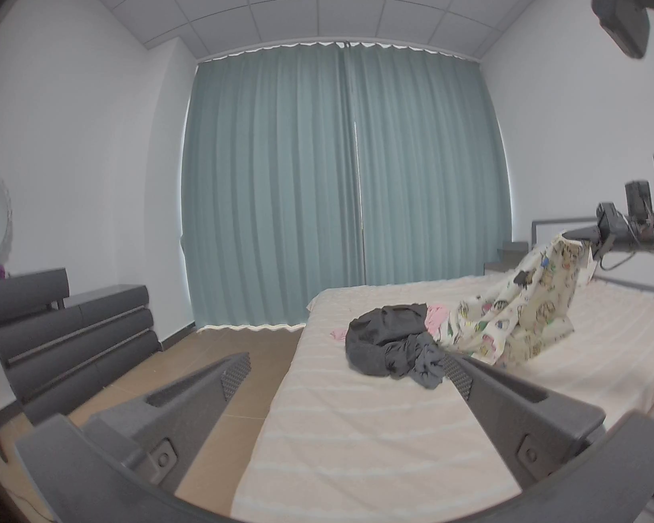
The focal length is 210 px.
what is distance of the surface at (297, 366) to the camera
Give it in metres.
0.593 metres
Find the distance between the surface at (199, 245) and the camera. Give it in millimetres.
1782 millimetres
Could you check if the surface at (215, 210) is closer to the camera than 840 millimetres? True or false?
false
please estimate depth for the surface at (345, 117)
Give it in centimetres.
160.8 centimetres
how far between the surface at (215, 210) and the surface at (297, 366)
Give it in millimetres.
1669 millimetres
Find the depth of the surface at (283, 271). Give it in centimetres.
181.3 centimetres
